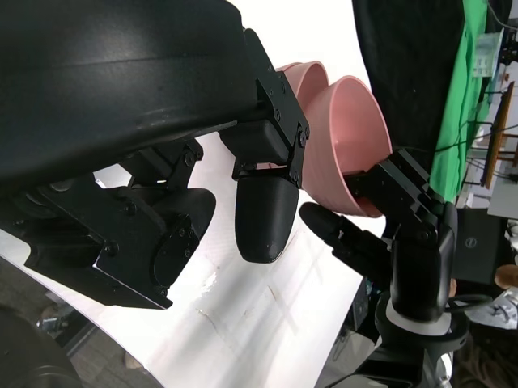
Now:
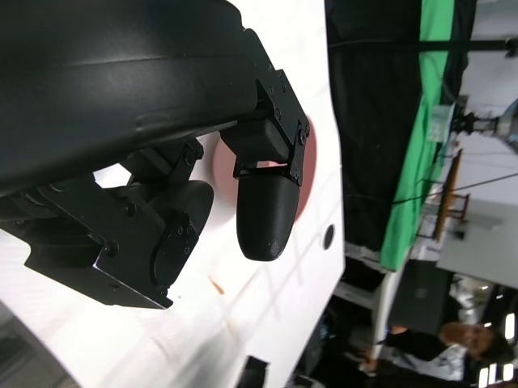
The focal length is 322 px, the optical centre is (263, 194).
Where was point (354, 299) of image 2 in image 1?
hidden
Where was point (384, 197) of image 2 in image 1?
[424, 146]
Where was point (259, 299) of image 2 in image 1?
[300, 263]
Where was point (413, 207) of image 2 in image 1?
[458, 153]
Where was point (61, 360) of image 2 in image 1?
[113, 336]
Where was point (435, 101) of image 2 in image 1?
[480, 30]
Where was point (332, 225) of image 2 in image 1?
hidden
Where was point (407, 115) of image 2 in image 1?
[447, 50]
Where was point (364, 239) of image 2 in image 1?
hidden
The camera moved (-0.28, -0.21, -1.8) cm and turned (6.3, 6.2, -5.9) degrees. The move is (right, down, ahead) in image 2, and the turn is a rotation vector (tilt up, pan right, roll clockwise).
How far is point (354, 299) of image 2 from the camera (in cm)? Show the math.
Same point in image 1: hidden, so can't triangulate
Depth by eye ≈ 149.8 cm
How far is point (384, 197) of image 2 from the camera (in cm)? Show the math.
Same point in image 1: (424, 146)
Lens distortion: small
With the camera's turn undone = (424, 146) rotated by (-6.3, -6.2, 5.9) degrees = (384, 197)
Shift in x = 384 - 384 = 0 px, too small to triangulate
Depth by eye ≈ 103.4 cm
